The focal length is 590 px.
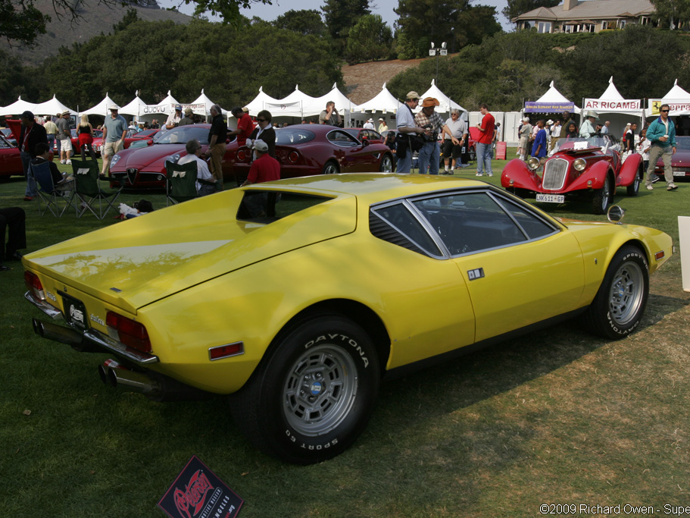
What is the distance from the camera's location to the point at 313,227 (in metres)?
3.10

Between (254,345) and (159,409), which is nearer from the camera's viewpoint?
(254,345)

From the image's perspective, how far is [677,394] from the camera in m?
3.68

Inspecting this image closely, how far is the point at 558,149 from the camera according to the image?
11.4 meters

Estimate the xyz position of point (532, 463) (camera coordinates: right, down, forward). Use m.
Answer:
(0.94, 1.03, 2.96)

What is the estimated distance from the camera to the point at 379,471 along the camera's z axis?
2.88 m

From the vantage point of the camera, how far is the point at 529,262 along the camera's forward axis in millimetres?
3728

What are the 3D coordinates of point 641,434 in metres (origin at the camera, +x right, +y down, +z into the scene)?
(1.63, 0.96, 3.21)

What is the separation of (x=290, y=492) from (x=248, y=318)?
0.83 m

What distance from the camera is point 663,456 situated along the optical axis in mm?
2994

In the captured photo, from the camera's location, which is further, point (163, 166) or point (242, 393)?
point (163, 166)

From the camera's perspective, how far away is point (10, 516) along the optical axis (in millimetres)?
2524

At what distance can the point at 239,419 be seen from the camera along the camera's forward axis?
2.76 m

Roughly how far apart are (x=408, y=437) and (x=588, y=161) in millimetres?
9240

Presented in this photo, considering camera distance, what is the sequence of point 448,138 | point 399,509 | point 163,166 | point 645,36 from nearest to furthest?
point 399,509 < point 163,166 < point 448,138 < point 645,36

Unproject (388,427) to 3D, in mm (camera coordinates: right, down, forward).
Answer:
(243, 945, 3304)

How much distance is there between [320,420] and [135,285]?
113 centimetres

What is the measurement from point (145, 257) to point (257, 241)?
0.79 meters

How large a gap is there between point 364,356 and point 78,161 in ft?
26.5

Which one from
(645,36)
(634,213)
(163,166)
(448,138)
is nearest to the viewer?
(634,213)

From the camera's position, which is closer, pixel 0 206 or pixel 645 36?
pixel 0 206

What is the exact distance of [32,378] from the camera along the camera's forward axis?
3861mm

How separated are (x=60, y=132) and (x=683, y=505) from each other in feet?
72.8
